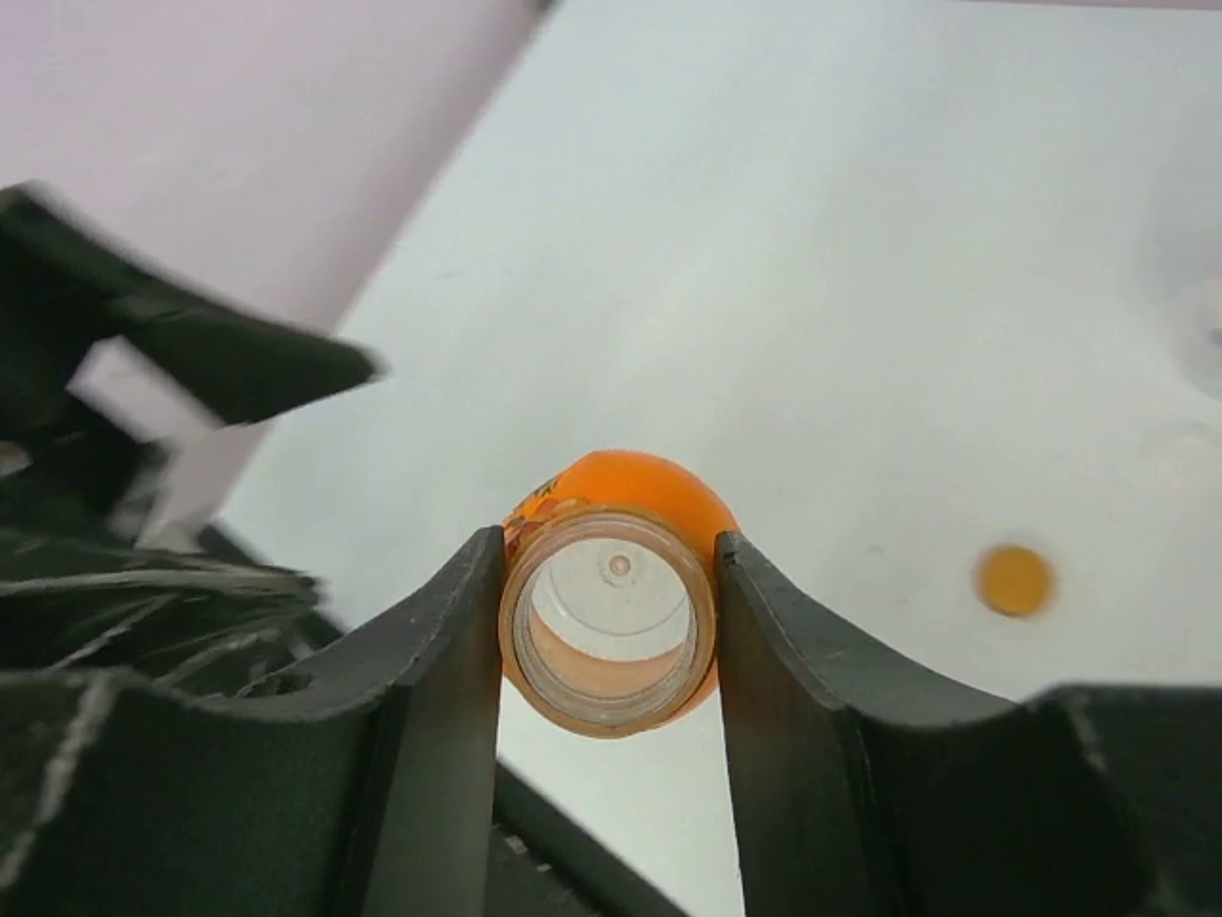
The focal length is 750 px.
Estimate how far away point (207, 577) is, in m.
0.19
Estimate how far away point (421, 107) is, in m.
0.82
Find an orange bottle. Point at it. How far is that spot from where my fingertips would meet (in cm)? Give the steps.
Where the fingertips would meet: pixel (613, 548), depth ~ 14.9 cm
Orange bottle: pixel (608, 602), depth ~ 14.4 cm
Forward = object depth - fingertip depth = 14.4 - 14.9 = -0.5 cm
Right of the fingertips ~ -0.1 cm
Down from the fingertips ~ 1.0 cm
Straight-line distance = sqrt(forward**2 + right**2 + down**2) = sqrt((-0.5)**2 + (-0.1)**2 + 1.0**2) = 1.1 cm
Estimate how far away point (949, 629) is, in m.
0.44
